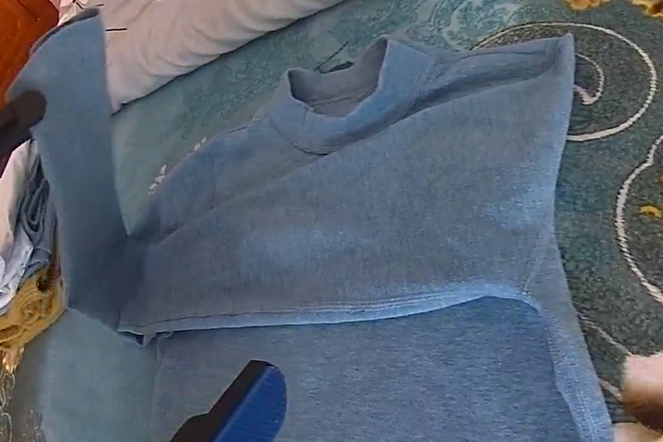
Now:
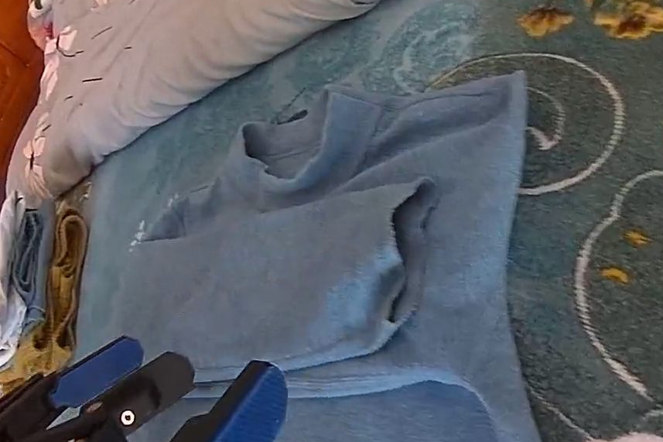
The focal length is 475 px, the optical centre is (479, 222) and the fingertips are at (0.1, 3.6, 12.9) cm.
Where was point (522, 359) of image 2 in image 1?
[568, 281]
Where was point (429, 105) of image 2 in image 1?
[481, 59]
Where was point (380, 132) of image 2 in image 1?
[432, 80]
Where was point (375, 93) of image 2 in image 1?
[425, 47]
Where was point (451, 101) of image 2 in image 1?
[502, 57]
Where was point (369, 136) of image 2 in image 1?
[421, 83]
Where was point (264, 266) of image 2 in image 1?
[309, 197]
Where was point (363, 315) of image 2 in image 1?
[416, 240]
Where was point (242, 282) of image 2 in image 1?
[284, 214]
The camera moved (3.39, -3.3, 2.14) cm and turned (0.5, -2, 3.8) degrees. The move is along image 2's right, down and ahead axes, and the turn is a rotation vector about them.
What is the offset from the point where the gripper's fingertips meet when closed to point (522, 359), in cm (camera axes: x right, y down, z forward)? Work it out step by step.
In image 1: (568, 281)
Lens distortion: small
Without the rotation = (568, 281) rotated by (-0.5, 2, -3.8) degrees = (589, 279)
Disparity in y = 279 − 359 = -80 px
Pixels from centre = 279 − 222 = 57 px
Depth = (focal length × move down − pixels from centre × move ahead) / disparity = (475 × (-3.3) − 57 × 2.14) / (-80) = (-1567.5 − 121.98) / (-80) = -1689.48 / (-80) = 21.1 cm
Right of the camera ≈ 2.0 cm
Down from the camera ≈ 6.3 cm
Offset = (right, down, depth) − fingertips = (2.0, 6.3, 21.1) − (0.1, 3.6, 12.9) = (1.9, 2.7, 8.2) cm
If I closed now, would that point be between the fingertips? no
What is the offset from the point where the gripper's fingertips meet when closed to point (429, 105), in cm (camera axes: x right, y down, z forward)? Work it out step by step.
In image 1: (481, 59)
Lens distortion: small
Without the rotation = (481, 59) rotated by (-0.5, 2, -3.8) degrees = (487, 63)
Disparity in x = 487 − 429 = 58 px
Pixels from centre = 487 − 479 = 8 px
Depth = (focal length × move right − pixels from centre × move ahead) / disparity = (475 × 3.39 − 8 × 2.14) / 58 = (1610.25 − 17.12) / 58 = 1593.13 / 58 = 27.5 cm
Right of the camera ≈ -2.9 cm
Down from the camera ≈ -6.9 cm
Offset = (right, down, depth) − fingertips = (-2.9, -6.9, 27.5) − (0.1, 3.6, 12.9) = (-3.0, -10.5, 14.6) cm
If I closed now, would that point be between the fingertips? no
